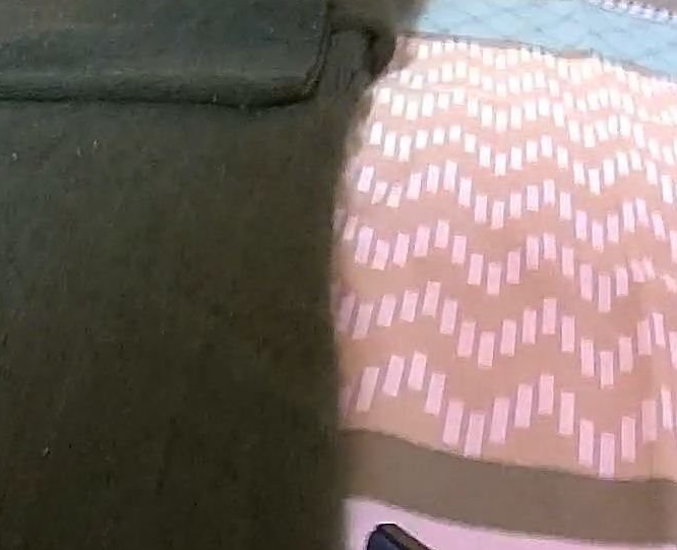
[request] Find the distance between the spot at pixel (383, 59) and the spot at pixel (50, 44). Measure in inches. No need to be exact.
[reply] 7 inches
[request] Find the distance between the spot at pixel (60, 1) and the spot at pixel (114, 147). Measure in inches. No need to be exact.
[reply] 5 inches
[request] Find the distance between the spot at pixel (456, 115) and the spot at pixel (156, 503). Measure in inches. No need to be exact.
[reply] 9 inches
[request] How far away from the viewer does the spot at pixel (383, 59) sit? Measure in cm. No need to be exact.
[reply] 38 centimetres
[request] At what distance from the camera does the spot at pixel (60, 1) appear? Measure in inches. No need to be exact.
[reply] 15 inches
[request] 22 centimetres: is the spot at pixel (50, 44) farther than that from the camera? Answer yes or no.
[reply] yes
